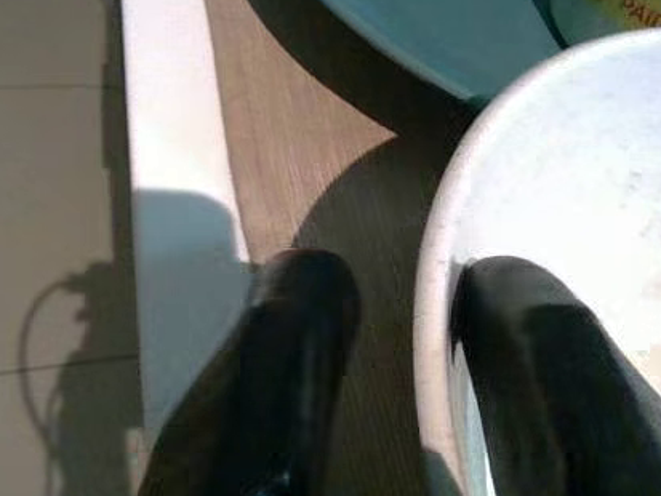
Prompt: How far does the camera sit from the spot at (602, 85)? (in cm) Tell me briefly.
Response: Along the camera's viewing axis, the spot at (602, 85) is 12.7 cm out.

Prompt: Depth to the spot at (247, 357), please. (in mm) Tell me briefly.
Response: The range from the camera to the spot at (247, 357) is 71 mm.

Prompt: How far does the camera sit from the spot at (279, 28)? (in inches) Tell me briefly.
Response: The spot at (279, 28) has a depth from the camera of 7.8 in.

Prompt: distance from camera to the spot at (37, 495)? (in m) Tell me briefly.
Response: The camera sees the spot at (37, 495) at a depth of 0.759 m.

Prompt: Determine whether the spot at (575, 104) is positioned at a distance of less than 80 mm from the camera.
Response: no

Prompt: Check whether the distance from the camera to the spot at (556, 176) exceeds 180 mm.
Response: no

